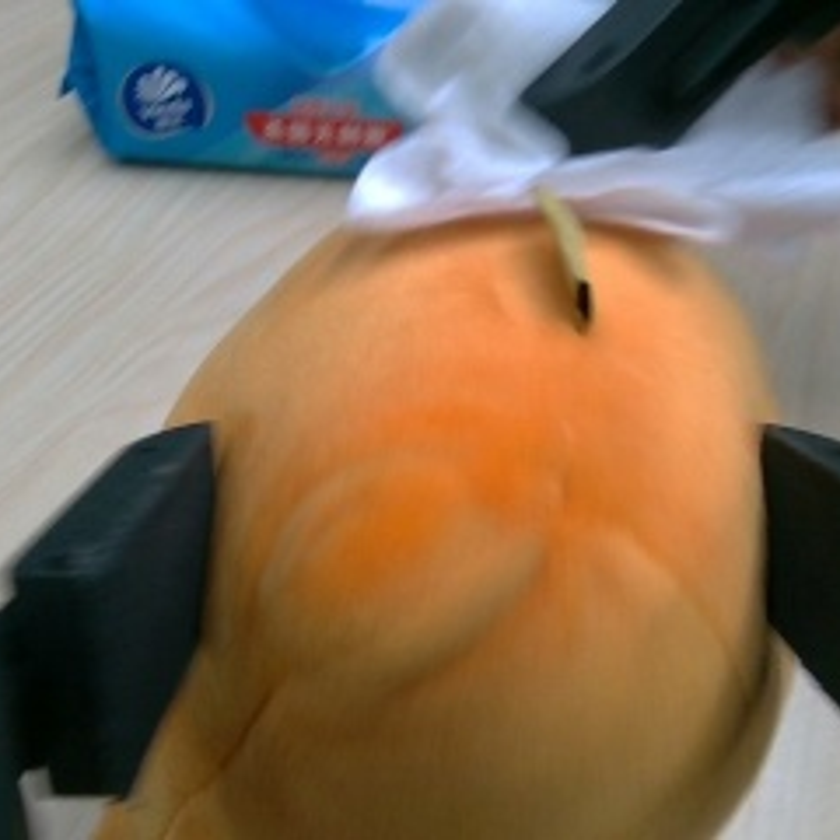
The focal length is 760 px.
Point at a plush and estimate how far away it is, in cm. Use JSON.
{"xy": [484, 670], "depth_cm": 7.5}
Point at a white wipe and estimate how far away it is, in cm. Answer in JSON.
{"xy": [757, 180], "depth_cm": 11.6}
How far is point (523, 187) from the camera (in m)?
0.105
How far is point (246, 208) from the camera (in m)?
0.299
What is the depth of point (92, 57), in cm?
28.1
